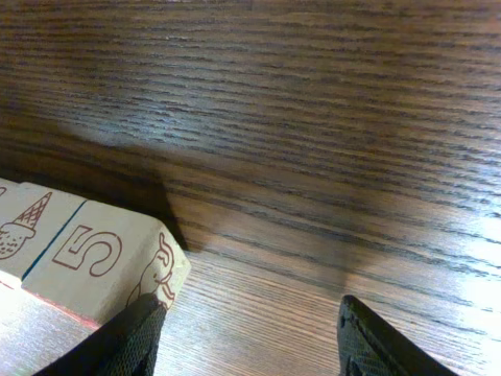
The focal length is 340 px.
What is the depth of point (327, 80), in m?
0.074
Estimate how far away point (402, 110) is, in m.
0.071
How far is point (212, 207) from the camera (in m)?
0.105
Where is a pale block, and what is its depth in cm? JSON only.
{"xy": [114, 260], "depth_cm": 9.4}
